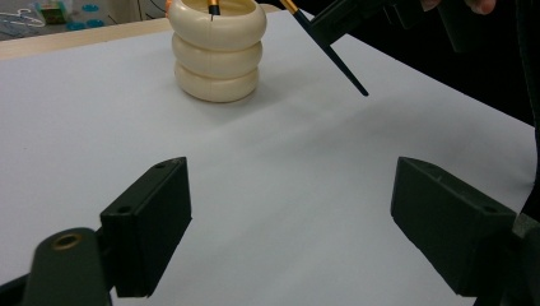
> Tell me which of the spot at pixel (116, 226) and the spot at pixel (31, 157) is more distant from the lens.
the spot at pixel (31, 157)
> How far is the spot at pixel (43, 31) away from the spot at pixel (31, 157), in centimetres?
206 cm
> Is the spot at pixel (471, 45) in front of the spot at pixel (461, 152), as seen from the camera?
yes
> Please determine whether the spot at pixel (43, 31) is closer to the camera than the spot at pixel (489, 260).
no
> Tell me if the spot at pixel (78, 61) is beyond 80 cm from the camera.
no
